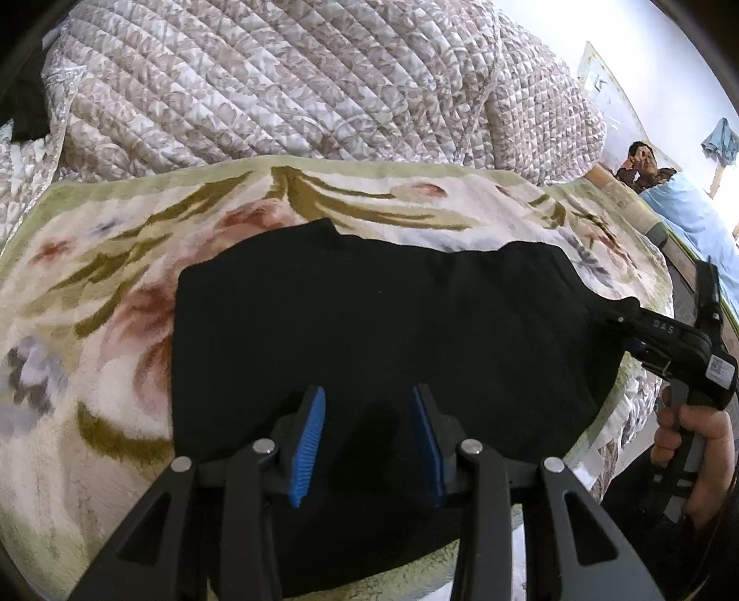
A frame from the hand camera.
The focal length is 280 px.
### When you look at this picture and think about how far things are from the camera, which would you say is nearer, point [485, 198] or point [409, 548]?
Point [409, 548]

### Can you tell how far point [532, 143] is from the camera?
0.562 m

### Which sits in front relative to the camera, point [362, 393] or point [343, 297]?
Point [362, 393]

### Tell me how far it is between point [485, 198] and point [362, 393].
0.405 m

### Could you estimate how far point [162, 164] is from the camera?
0.302 m

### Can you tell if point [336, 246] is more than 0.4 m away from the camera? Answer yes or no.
No

